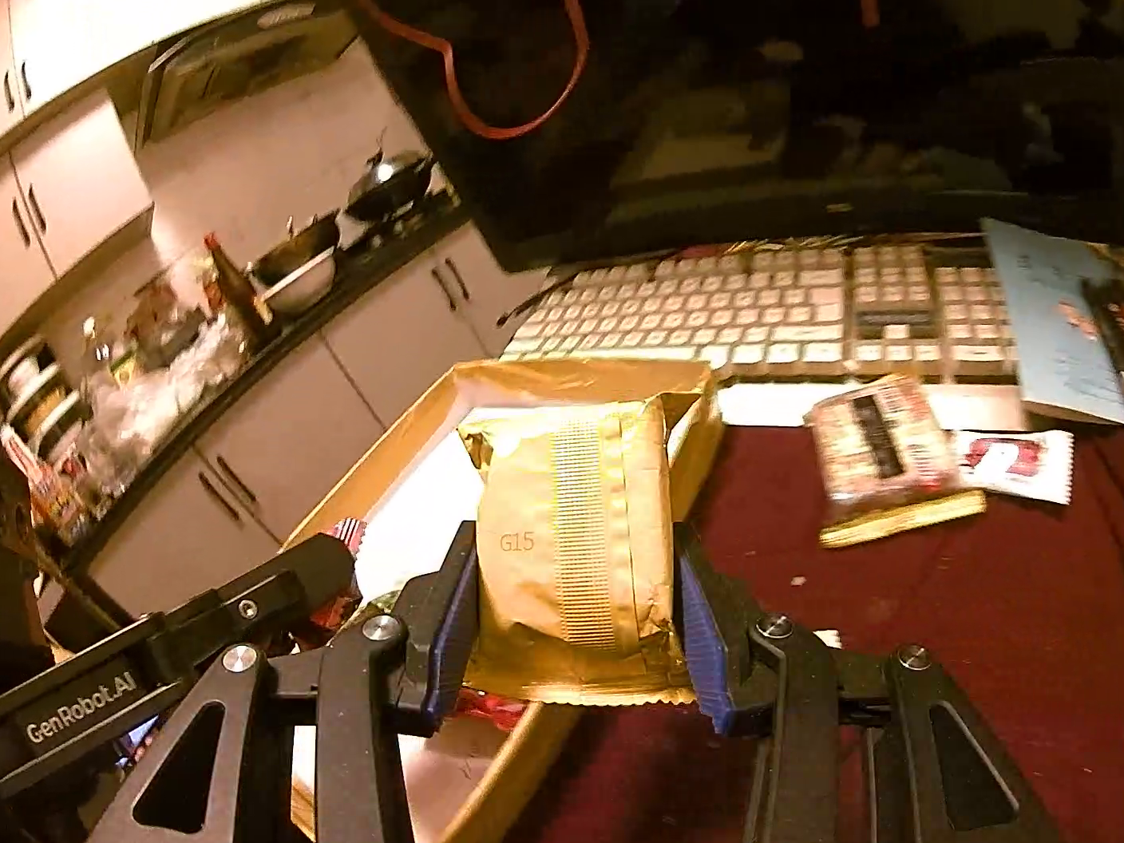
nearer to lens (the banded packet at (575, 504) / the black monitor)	the banded packet
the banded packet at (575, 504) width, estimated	0.041 m
